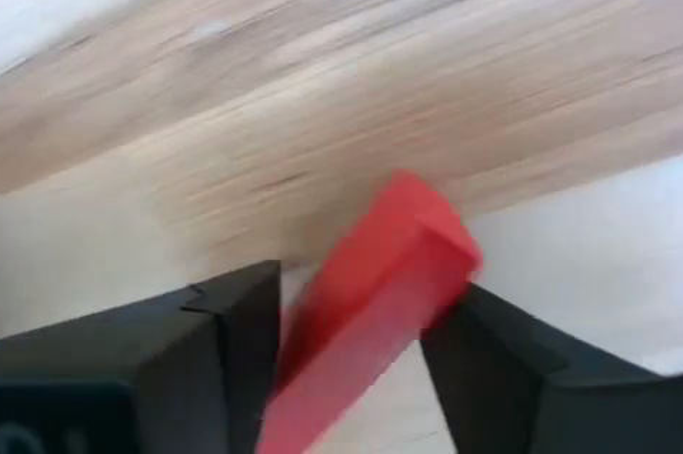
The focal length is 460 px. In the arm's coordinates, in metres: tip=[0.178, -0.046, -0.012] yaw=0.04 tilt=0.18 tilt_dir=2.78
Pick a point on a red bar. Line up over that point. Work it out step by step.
Red bar: at (372, 299)
Where the gripper would land: (347, 282)
Offset right in the image: about 0.006 m
Offset up in the image: about 0.011 m (as if seen from straight overhead; perspective puts the point's pixel below the landing spot)
Image right, in the arm's axes = (cos(yaw), sin(yaw)) = (cos(0.04), sin(0.04)) = (0.999, 0.040)
Image up, in the arm's axes = (-sin(yaw), cos(yaw)) = (-0.040, 0.999)
Move = offset right * image right + offset up * image up = 0.006 * (0.999, 0.040) + 0.011 * (-0.040, 0.999) = (0.006, 0.011) m
New position = tip + move = (0.178, -0.046) + (0.006, 0.011) = (0.184, -0.035) m
Distance to move = sqrt(0.006^2 + 0.011^2) = 0.013 m
Lined up before the move (within 0.02 m)? 0.013 < 0.02, so yes
